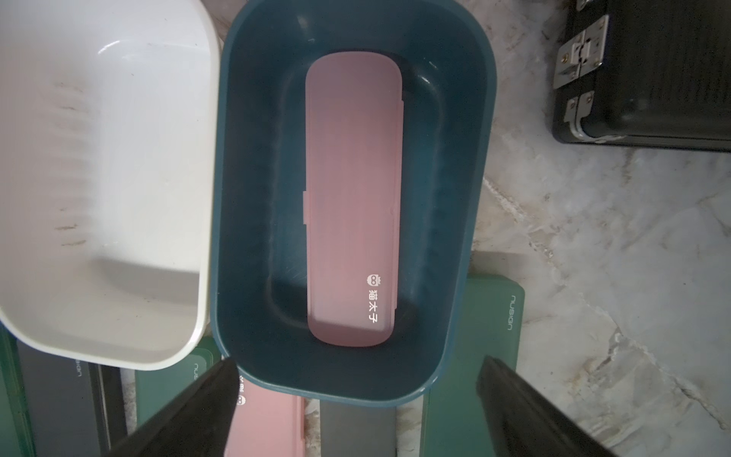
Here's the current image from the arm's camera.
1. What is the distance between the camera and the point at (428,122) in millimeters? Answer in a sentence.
The point at (428,122) lies at roughly 207 millimetres from the camera.
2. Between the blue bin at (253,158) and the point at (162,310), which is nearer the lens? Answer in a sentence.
Between the point at (162,310) and the blue bin at (253,158), the one more in the foreground is the blue bin at (253,158).
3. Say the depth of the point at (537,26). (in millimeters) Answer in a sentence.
The camera sees the point at (537,26) at a depth of 202 millimetres.
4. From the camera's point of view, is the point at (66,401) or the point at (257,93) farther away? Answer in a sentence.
Between the point at (257,93) and the point at (66,401), the one lying at greater depth is the point at (66,401).
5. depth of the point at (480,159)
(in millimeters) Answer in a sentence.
The distance between the lens and the point at (480,159) is 152 millimetres.
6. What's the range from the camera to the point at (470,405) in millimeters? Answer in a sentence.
From the lens, the point at (470,405) is about 219 millimetres away.
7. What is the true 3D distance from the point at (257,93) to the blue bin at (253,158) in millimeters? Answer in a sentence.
Going straight from the point at (257,93) to the blue bin at (253,158) covers 42 millimetres.
